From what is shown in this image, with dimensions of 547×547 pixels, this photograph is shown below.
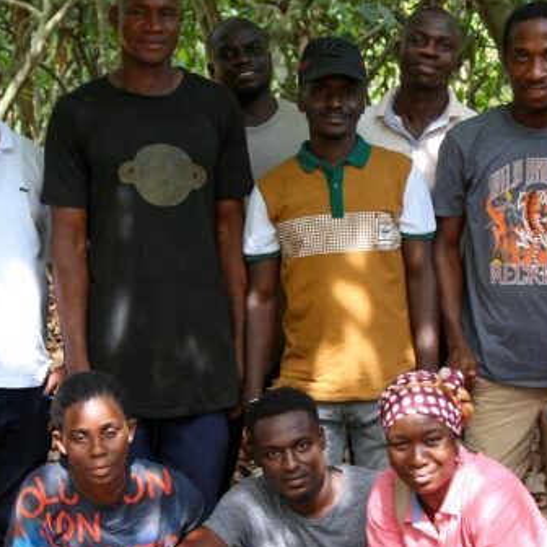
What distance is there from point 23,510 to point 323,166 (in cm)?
141

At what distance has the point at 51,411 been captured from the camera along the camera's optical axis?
374cm

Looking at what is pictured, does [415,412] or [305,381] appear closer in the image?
[415,412]

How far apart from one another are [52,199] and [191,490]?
99cm

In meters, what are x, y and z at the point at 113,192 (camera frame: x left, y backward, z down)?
(0.49, -3.86, -0.25)

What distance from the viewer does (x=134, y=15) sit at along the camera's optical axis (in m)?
3.87

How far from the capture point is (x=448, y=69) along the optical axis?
14.3 ft

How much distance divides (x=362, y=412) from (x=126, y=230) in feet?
3.07

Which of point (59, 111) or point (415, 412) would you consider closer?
point (415, 412)

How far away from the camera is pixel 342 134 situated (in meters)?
3.97

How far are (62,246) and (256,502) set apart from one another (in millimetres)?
1000

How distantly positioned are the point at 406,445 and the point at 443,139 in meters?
1.27

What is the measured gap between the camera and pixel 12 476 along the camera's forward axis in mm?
3978

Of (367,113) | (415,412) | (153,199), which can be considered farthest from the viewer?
(367,113)

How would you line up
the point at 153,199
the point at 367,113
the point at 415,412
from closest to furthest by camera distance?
1. the point at 415,412
2. the point at 153,199
3. the point at 367,113

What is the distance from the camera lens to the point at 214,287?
13.0ft

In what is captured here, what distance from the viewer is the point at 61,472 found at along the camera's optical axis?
367 centimetres

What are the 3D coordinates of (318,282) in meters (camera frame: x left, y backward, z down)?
(-0.14, -3.92, 0.03)

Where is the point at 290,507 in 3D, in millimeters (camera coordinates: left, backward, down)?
(-50, -3622, 689)

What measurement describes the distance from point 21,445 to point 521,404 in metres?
1.58

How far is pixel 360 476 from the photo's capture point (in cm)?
367

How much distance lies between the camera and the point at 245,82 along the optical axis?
4.72 metres

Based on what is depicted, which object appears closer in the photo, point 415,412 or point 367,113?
point 415,412
